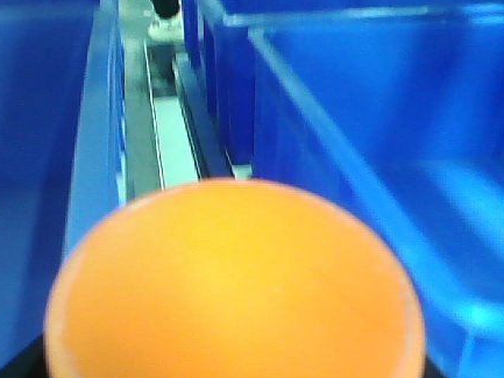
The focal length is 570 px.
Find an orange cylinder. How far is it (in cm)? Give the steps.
Position in the image: (235, 320)
Edge pixels: (44, 341), (424, 341)
Apparent size = 424 - 44 = 380 px
Physical size: about 4.9 cm
Depth = focal length * physical size / apparent size = 570 * 4.9 / 380 = 7.3 cm
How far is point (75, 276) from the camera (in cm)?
8.1
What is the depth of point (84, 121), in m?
0.320
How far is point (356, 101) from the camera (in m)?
0.592
